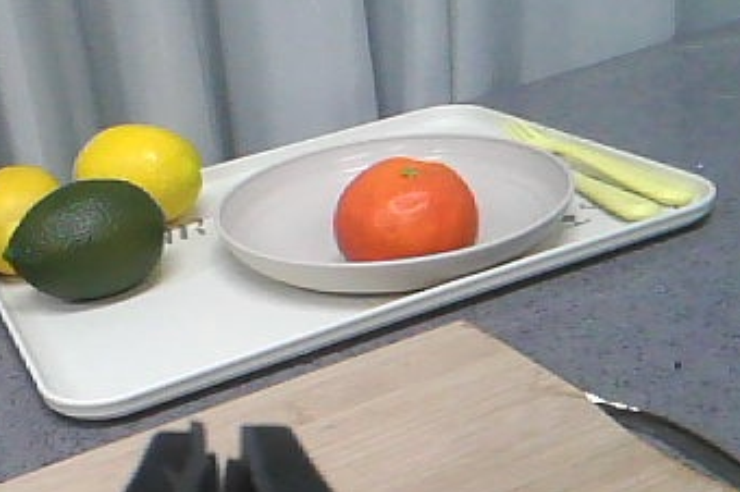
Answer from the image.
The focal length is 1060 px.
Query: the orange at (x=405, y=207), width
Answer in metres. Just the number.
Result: 0.068
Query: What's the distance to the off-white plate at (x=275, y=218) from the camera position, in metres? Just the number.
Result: 0.651
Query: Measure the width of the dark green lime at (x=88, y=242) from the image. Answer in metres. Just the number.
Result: 0.068
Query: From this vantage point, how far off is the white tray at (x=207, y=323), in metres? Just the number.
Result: 0.541
